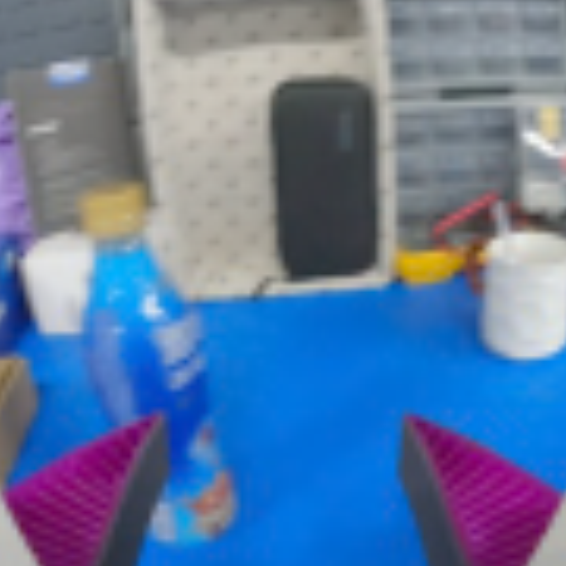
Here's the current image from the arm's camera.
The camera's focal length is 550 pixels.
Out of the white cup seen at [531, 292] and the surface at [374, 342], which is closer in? The white cup seen at [531, 292].
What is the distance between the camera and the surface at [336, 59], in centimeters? Somewhere near 56.9 cm.
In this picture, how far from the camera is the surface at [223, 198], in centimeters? That's 64.6 cm.
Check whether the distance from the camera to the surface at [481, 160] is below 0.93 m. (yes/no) Yes.
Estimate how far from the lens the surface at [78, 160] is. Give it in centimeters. Around 58.2 cm.
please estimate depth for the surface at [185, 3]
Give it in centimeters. Roughly 52.9 cm from the viewpoint.
